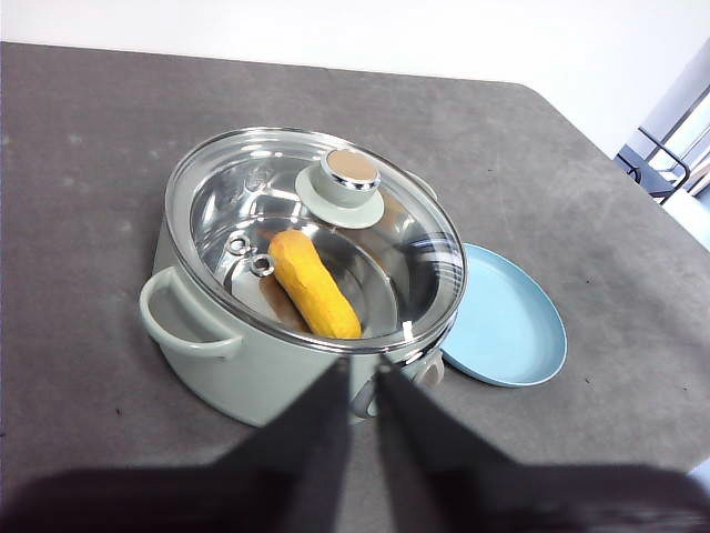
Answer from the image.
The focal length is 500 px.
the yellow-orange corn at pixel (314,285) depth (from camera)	43 cm.
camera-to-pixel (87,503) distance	5 cm.
